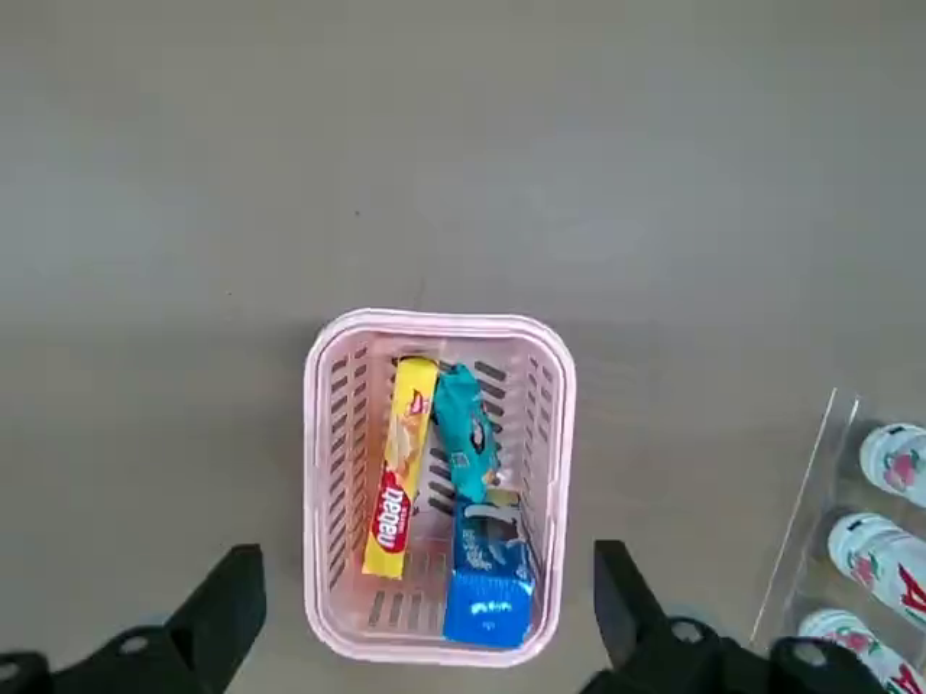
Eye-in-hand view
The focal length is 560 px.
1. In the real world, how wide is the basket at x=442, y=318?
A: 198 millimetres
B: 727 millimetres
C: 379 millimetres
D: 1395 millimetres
A
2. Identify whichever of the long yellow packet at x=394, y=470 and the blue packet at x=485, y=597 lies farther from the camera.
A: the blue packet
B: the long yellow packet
B
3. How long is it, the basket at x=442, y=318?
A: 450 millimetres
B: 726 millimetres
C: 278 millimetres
C
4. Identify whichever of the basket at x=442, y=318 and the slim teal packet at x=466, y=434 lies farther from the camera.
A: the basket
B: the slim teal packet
B
